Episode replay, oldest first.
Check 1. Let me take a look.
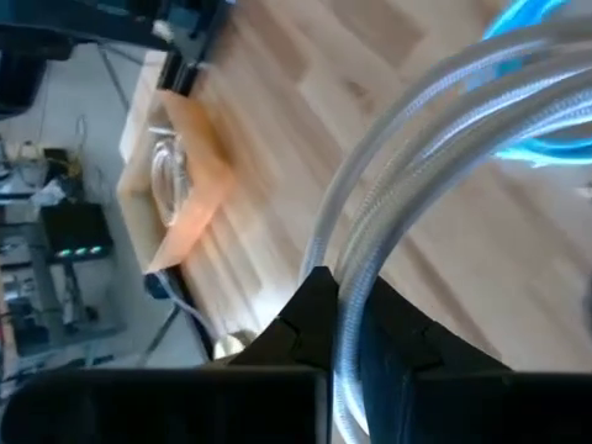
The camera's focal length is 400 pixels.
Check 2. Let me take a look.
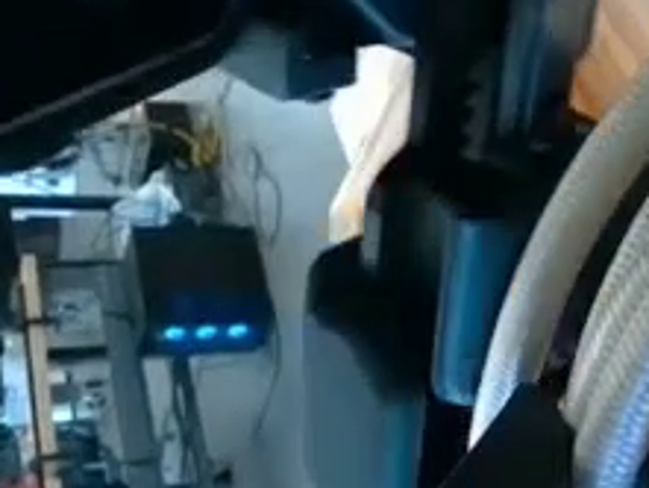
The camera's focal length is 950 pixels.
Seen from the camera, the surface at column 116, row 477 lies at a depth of 3.589 m.
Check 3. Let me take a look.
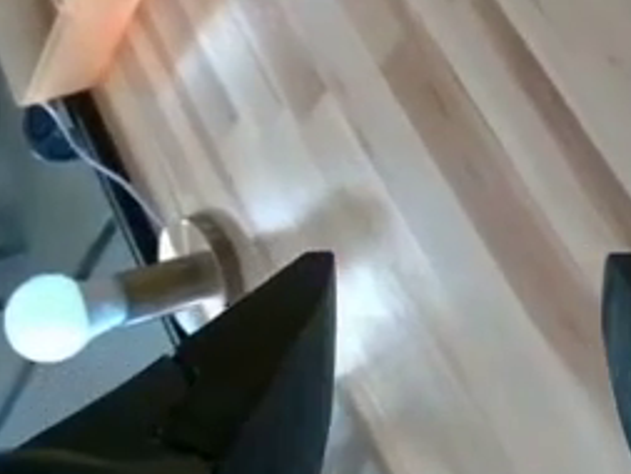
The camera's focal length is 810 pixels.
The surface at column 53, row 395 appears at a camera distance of 3.411 m.
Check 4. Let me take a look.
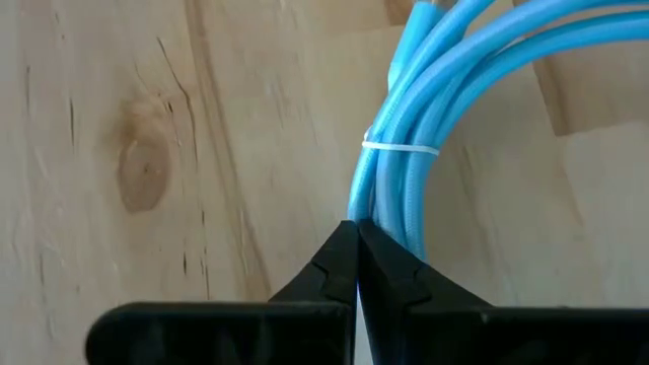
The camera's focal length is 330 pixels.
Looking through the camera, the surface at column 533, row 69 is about 0.117 m away.
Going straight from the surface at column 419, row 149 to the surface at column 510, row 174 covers 0.042 m.
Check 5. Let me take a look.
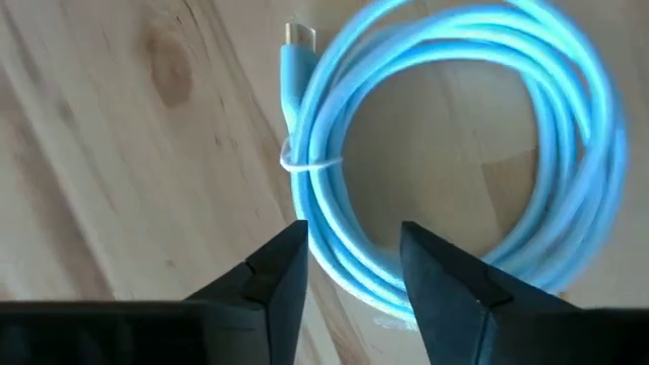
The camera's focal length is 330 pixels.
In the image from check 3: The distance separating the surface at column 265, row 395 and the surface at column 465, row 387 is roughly 0.394 m.
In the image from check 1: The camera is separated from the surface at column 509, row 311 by 0.308 m.
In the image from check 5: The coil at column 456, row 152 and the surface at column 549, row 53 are 0.052 m apart.
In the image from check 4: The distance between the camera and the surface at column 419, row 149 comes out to 0.092 m.
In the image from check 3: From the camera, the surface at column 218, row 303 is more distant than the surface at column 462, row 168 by 0.204 m.
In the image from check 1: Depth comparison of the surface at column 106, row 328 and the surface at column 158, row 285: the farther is the surface at column 106, row 328.
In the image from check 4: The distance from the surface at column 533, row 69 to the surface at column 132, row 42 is 0.136 m.
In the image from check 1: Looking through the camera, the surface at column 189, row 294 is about 0.703 m away.
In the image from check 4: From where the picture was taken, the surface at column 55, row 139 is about 0.096 m away.
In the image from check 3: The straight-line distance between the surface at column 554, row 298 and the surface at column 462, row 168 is 0.081 m.
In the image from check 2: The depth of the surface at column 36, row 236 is 4.203 m.
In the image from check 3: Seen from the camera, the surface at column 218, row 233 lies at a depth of 0.623 m.
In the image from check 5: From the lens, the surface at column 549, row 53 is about 0.129 m away.
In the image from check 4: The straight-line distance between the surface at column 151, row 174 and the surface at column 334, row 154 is 0.056 m.
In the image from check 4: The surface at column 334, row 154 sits 0.106 m from the camera.
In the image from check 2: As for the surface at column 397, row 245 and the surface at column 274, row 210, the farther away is the surface at column 274, row 210.
